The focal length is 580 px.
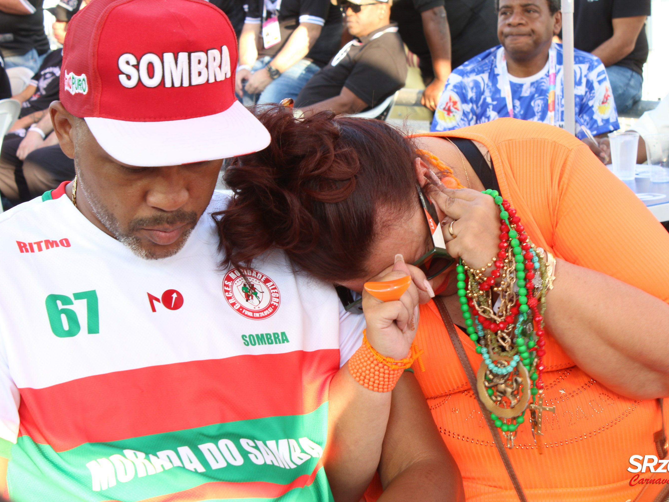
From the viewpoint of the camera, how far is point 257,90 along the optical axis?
5.45 metres

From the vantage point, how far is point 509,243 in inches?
55.7

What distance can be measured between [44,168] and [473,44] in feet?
12.3

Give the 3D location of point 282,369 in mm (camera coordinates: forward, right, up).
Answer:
(1444, -130, -294)

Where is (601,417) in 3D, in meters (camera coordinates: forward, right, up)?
(1.49, 0.69, -0.43)

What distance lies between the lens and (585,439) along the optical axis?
149 cm

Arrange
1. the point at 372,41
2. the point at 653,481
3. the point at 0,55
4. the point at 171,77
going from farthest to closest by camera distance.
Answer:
1. the point at 0,55
2. the point at 372,41
3. the point at 653,481
4. the point at 171,77

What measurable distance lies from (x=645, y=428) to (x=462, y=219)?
0.74m

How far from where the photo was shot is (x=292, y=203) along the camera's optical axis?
1.36 metres

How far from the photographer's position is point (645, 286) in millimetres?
1418

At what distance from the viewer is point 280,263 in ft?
5.14

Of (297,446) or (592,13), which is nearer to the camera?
(297,446)

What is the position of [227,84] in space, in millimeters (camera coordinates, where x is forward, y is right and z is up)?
(1341, -247, 385)

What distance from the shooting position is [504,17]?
4068 millimetres

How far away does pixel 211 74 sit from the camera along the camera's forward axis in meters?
1.28

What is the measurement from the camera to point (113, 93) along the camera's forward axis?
3.93 ft

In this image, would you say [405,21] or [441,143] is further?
[405,21]

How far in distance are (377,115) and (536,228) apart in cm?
336

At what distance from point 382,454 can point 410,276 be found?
0.50 meters

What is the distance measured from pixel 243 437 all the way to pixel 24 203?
2.65 feet

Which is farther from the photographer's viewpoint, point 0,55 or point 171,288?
point 0,55

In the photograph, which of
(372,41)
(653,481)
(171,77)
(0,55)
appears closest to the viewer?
(171,77)

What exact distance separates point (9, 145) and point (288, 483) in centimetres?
495
